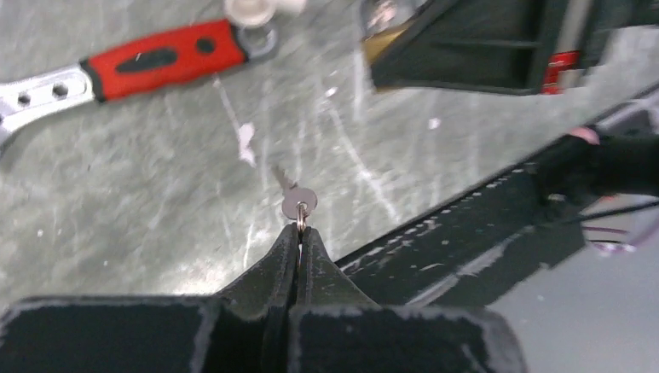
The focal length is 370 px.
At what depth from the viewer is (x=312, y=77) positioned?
0.994 feet

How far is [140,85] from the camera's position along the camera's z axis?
0.243 m

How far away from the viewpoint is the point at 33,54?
0.760 feet

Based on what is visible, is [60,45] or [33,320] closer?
[33,320]

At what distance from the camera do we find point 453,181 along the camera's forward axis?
0.360m

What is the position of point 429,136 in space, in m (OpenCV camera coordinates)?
(0.093, -0.046, 0.348)

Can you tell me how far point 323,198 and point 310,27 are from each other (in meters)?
0.140

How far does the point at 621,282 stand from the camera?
459 mm

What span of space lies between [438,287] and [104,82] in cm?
32.3

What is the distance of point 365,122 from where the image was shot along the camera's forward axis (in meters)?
0.322

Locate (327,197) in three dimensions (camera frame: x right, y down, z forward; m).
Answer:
(-0.002, 0.009, 0.312)

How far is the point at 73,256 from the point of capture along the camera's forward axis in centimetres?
24.5

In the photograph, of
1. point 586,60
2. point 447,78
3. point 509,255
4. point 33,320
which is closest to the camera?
point 33,320

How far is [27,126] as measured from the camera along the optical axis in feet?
0.760

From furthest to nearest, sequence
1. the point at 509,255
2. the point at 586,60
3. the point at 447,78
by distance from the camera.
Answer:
the point at 509,255 > the point at 447,78 > the point at 586,60

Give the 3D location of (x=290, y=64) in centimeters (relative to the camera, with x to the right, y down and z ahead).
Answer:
(-3.2, -9.8, 29.5)

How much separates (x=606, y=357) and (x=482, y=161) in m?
0.314

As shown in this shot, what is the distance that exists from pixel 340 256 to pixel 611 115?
0.370 m

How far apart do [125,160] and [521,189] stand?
1.220 ft

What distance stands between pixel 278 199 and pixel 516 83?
185 millimetres

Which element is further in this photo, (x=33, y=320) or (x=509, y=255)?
(x=509, y=255)

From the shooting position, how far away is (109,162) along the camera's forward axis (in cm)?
25.0

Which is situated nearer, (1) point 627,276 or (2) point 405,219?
(2) point 405,219
